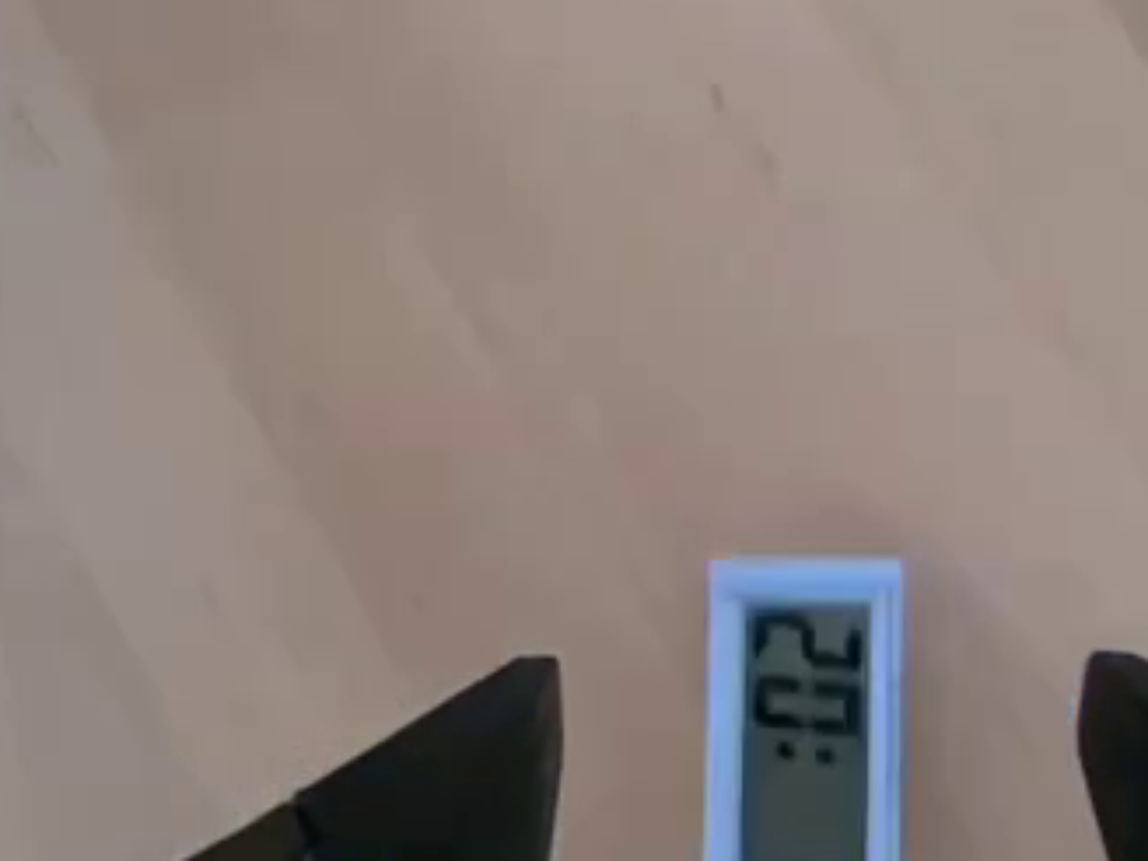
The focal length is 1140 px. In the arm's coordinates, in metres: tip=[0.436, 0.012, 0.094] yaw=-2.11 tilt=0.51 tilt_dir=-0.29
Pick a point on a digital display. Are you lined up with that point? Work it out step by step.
Digital display: pixel (806, 740)
Going straight down, the gripper lands at: (857, 686)
Gap right in the image ≈ -0.009 m
Gap up in the image ≈ -0.010 m
Image right, in the arm's axes = (cos(yaw), sin(yaw)) = (cos(-2.11), sin(-2.11)) = (-0.513, -0.858)
Image up, in the arm's axes = (-sin(yaw), cos(yaw)) = (0.858, -0.513)
Move = gap right × image right + gap up × image up = -0.009 × (-0.513, -0.858) + (-0.010) × (0.858, -0.513) = (-0.004, 0.013) m
Target = tip + move = (0.436, 0.012) + (-0.004, 0.013) = (0.432, 0.025) m
Distance to move = √((-0.004)² + 0.013²) = 0.014 m
Lined up (within 0.02 m)? 0.014 < 0.02, so yes
